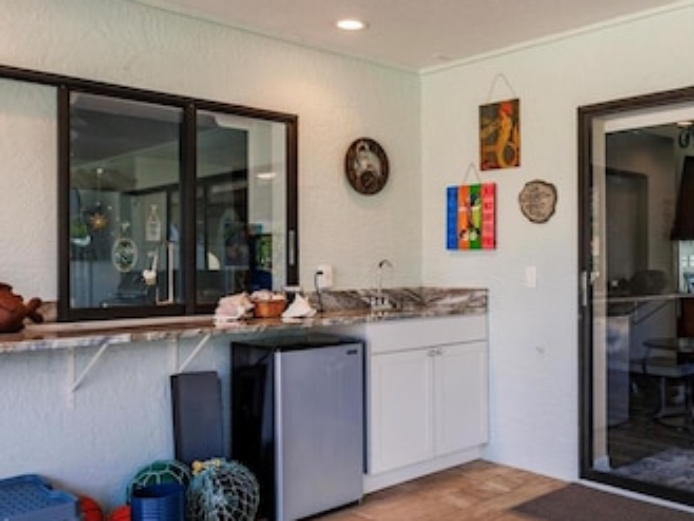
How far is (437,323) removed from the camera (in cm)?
429

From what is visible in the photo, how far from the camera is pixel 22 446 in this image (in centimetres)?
349

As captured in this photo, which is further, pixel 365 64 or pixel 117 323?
pixel 365 64

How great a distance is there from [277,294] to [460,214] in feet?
4.57

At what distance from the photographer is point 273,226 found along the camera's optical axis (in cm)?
431

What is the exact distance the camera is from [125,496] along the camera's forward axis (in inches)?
147

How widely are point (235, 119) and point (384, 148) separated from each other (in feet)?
3.47

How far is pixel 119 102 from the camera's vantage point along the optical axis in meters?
3.81

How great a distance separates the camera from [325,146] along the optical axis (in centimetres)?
454

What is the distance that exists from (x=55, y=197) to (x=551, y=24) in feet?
8.80

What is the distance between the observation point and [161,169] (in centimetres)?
392

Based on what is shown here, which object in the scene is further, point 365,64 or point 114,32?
point 365,64

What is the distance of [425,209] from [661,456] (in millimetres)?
2215

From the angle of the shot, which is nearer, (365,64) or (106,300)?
(106,300)

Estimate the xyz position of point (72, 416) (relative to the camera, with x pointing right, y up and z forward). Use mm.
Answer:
(-1240, -725, 3616)

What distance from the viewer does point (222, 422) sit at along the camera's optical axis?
3.98 meters

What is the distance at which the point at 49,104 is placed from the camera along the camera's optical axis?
3626mm

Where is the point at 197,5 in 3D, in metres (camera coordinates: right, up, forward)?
(-0.73, 1.29, 3.88)

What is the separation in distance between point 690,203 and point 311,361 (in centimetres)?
212

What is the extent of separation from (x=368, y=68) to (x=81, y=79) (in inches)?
70.4

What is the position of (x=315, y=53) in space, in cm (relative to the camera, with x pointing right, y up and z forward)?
(-17, 125, 450)
